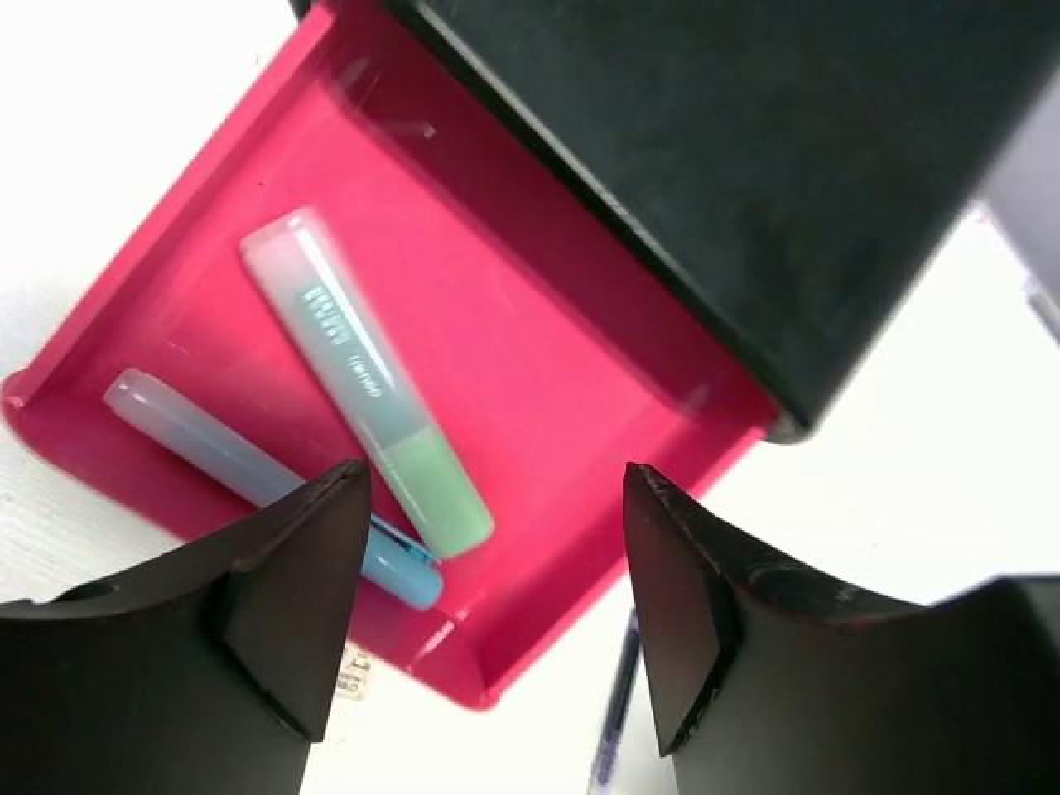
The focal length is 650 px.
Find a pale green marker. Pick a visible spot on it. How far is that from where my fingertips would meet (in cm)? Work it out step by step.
Where the fingertips would meet: at (494, 477), depth ≈ 14.9 cm
Pale green marker: at (292, 257), depth ≈ 18.5 cm
Ahead = object depth - fingertip depth = 18.5 - 14.9 = 3.6 cm
Right of the fingertips ≈ -5.9 cm
Down from the fingertips ≈ -5.8 cm
Straight-line distance = √(ahead² + right² + down²) = √(3.6² + (-5.9)² + (-5.8)²) = 9.0 cm
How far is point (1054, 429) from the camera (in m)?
0.51
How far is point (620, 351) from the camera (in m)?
0.22
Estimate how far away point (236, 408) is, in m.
0.20
